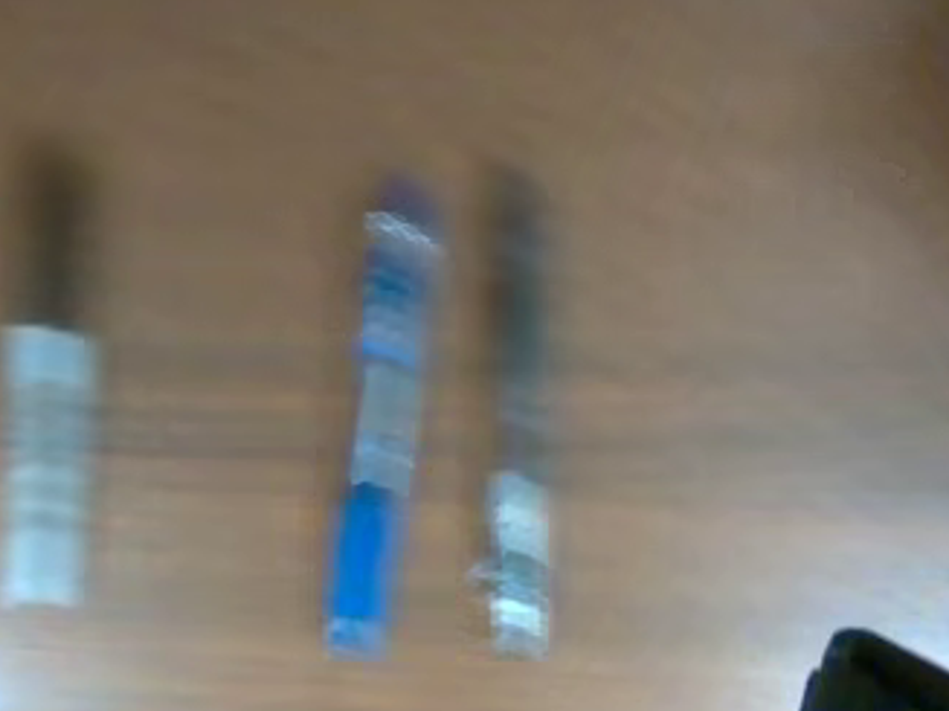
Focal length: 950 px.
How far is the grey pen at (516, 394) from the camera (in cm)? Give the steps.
Actual size ≈ 15.0 cm
Edges: (516, 172), (516, 654)
Apparent size = 654 - 172 = 482 px
Depth = focal length × actual size / apparent size = 950 × 15.0 / 482 = 29.6 cm
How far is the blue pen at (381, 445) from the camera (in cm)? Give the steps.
Actual size ≈ 15.0 cm
Edges: (360, 658), (409, 184)
Apparent size = √((409 - 360)² + (658 - 184)²) = 477 px
Depth = focal length × actual size / apparent size = 950 × 15.0 / 477 = 29.9 cm
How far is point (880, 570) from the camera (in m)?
0.286
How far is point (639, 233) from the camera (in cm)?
27.8
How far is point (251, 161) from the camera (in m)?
0.283
